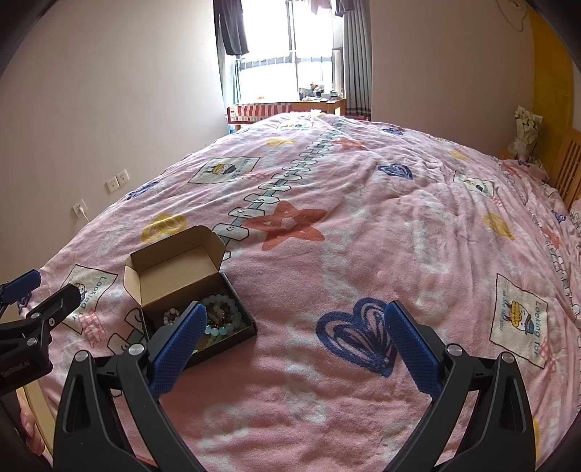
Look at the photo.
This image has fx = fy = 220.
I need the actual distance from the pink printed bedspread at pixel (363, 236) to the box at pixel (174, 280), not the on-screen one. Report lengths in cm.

34.9 cm

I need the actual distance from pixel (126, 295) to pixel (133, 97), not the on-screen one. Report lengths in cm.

151.3 cm

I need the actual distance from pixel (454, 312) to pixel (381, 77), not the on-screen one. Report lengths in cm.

187.5 cm

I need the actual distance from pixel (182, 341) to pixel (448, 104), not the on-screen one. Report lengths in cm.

200.0 cm

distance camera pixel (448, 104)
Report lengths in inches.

46.4 in

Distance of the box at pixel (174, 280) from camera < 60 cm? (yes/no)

yes

